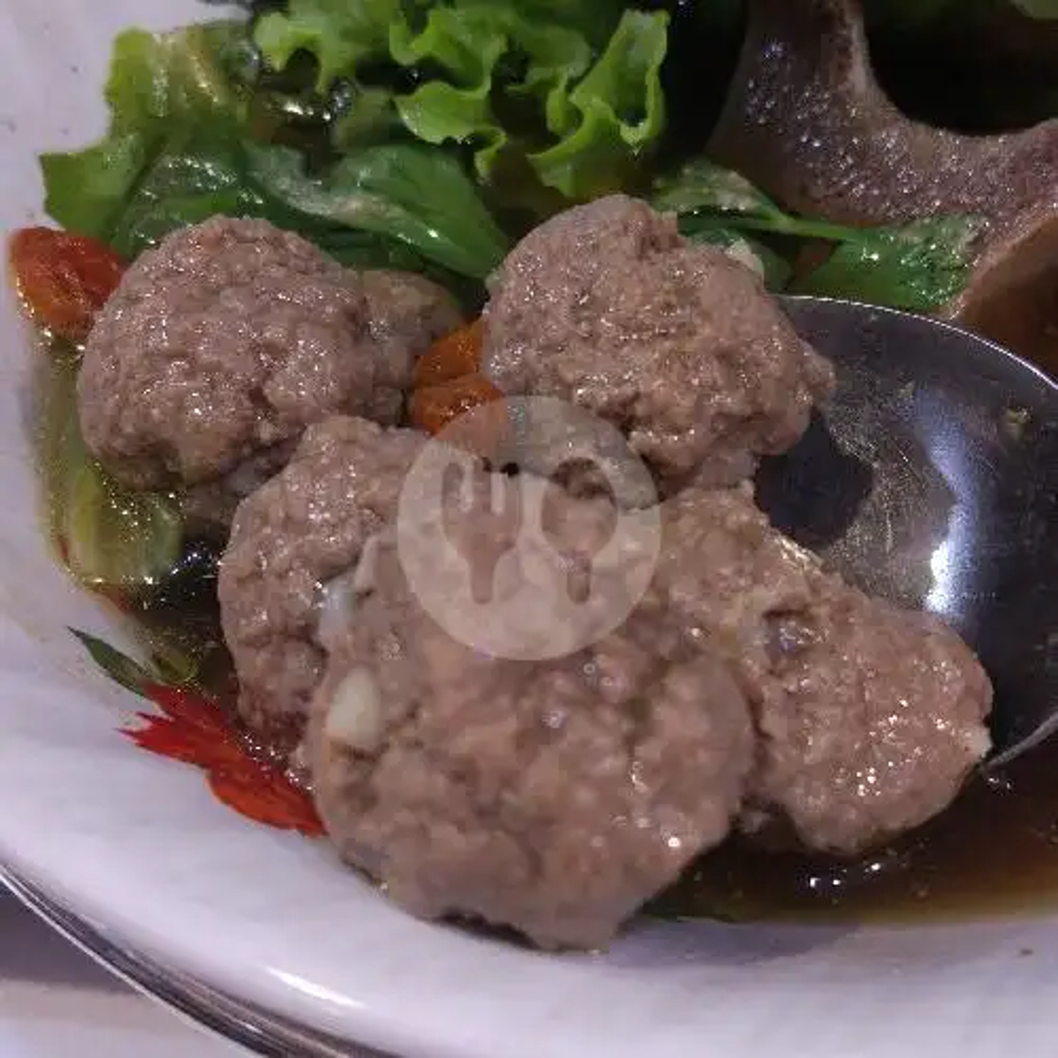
At what distance from the camera does the meatball at <523, 758> appear?
[1] 248 millimeters
[2] 166 millimeters
Answer: [2] 166 millimeters
how wide the meatball at <523, 758> is?
[1] 37 millimeters
[2] 19 millimeters
[3] 70 millimeters
Answer: [1] 37 millimeters
